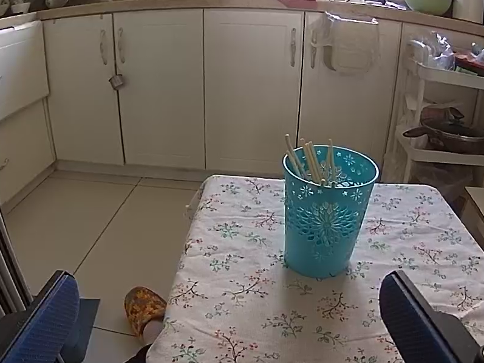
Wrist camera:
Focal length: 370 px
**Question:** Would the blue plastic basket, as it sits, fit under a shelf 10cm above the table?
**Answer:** No

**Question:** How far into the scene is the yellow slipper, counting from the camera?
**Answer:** 93.4cm

